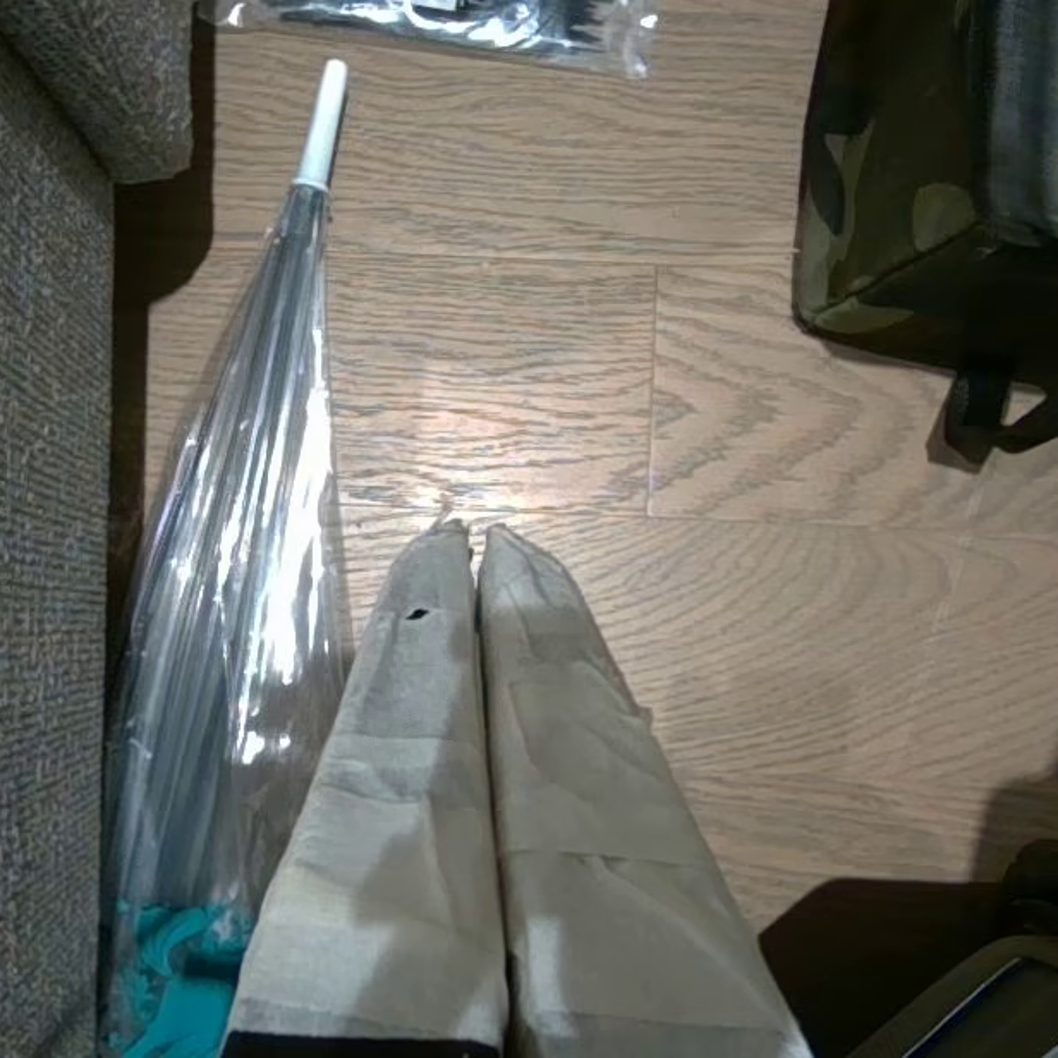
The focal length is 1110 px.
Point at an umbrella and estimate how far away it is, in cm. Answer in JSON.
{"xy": [231, 667], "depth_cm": 52.1}
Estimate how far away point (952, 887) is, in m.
0.58
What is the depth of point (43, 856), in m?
0.39
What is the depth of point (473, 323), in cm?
58.6
